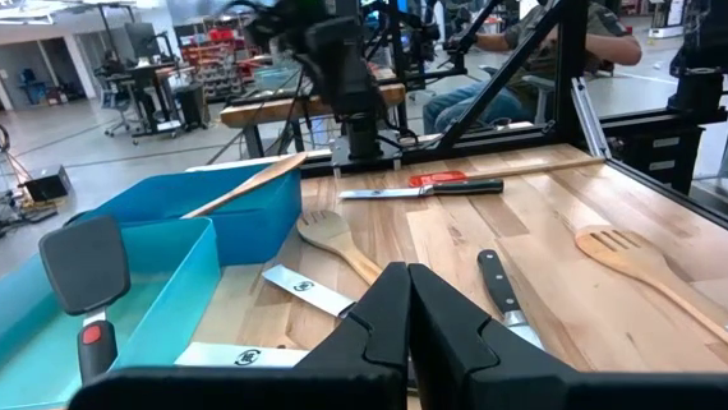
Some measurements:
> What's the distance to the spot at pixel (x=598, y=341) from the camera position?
0.304 m.
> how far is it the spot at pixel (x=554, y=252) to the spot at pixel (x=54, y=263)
0.502 m.
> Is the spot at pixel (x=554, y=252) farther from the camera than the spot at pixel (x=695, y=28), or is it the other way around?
The spot at pixel (x=695, y=28).
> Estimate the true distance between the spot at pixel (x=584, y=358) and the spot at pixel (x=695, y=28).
0.722 m.
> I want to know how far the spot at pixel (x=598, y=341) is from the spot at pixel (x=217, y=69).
4.534 m.
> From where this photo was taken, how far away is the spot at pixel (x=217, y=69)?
4.255 m.
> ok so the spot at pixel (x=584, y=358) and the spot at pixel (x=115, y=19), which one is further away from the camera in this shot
The spot at pixel (x=115, y=19).
